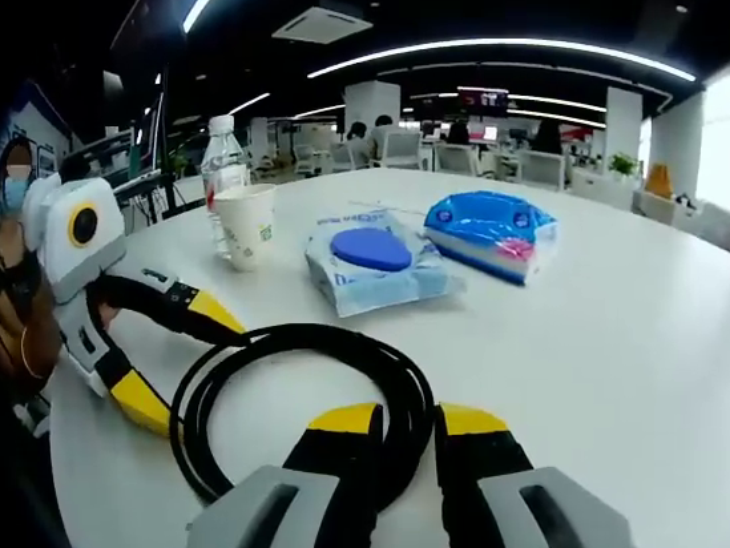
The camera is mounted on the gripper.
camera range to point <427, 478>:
0.099 m
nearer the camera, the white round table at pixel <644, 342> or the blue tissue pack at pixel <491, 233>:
the white round table
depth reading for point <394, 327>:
0.203 m
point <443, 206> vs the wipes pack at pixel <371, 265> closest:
the wipes pack at pixel <371, 265>
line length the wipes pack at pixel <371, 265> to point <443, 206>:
0.122 m
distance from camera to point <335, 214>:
0.498 m
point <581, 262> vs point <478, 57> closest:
point <581, 262>
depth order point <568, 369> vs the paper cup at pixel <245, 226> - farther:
the paper cup at pixel <245, 226>
